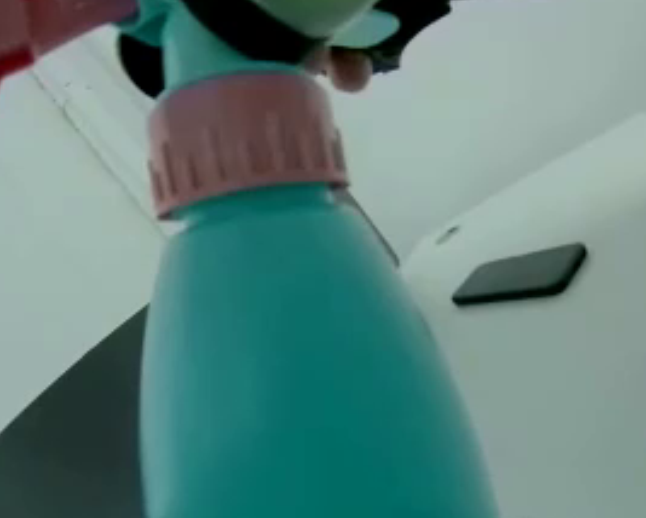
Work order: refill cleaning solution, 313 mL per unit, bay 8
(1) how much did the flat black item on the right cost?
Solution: can't tell from a photo
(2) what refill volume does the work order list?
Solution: The work order lists 313 mL per unit.
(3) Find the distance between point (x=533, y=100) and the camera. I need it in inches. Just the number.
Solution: 27.2
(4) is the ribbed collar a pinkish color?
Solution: yes, it's pinkish
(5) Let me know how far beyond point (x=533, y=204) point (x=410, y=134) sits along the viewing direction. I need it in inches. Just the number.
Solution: 10.2
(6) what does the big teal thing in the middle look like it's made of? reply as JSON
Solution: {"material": "plastic"}
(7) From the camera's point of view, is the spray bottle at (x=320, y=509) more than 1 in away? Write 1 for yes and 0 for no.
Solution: 1
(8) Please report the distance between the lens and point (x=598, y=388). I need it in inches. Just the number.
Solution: 7.6
